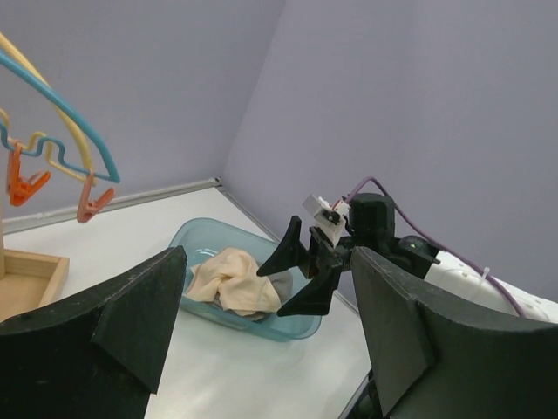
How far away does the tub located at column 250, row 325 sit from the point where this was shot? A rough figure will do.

It's roughly 68 cm from the lens.

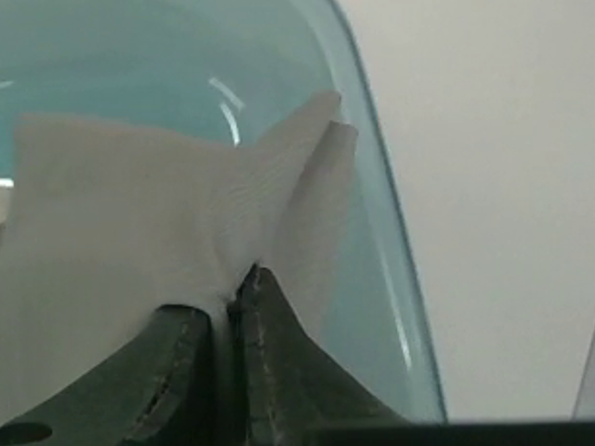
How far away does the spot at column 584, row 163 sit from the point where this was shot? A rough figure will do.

It's roughly 47 cm from the lens.

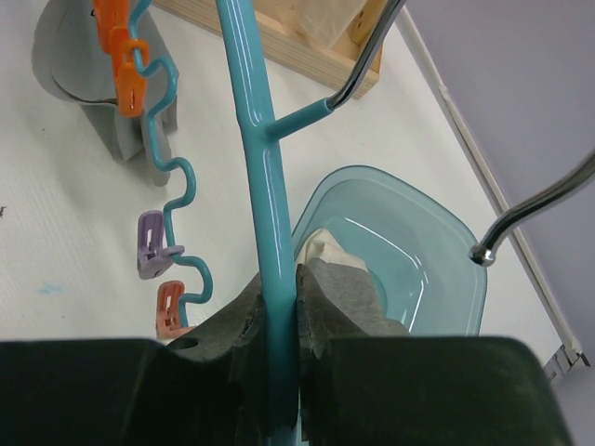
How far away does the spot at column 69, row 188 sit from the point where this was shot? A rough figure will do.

It's roughly 37 cm from the lens.

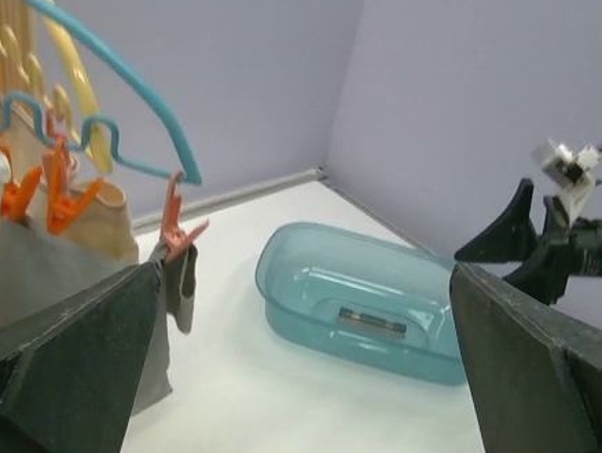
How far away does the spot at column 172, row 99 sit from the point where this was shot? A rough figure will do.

It's roughly 86 cm from the lens.

